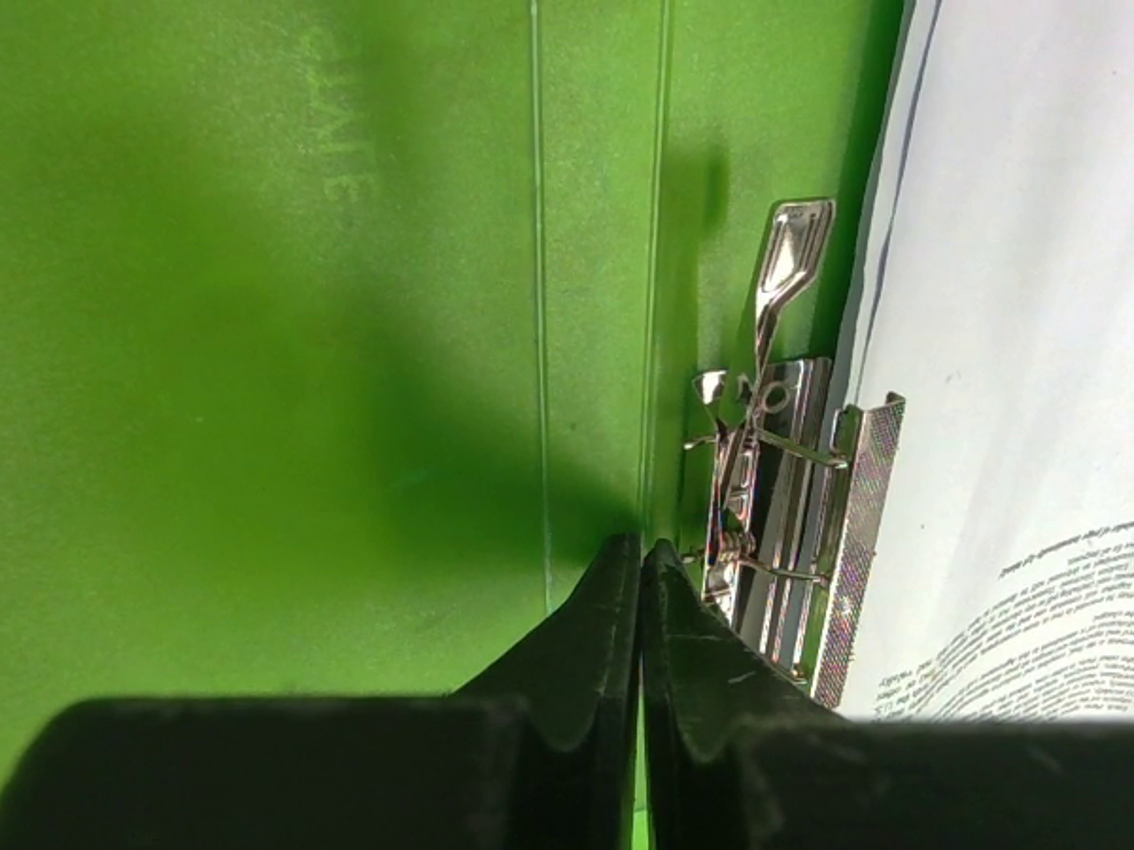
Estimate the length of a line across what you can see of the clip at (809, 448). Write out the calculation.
Actual size ≈ 3.5 cm
Edge pixels: (694, 425), (890, 465)
Size in the image = √((890 - 694)² + (465 - 425)²) = 200 px
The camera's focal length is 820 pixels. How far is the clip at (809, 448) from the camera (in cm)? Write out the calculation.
Depth = focal length × actual size / size in the image = 820 × 3.5 / 200 = 14.3 cm
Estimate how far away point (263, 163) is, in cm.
9.5
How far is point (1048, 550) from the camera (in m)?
0.218
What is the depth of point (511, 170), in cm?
10.9
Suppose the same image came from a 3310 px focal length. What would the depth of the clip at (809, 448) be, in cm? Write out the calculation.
Depth = focal length × actual size / size in the image = 3310 × 3.5 / 200 = 57.9 cm
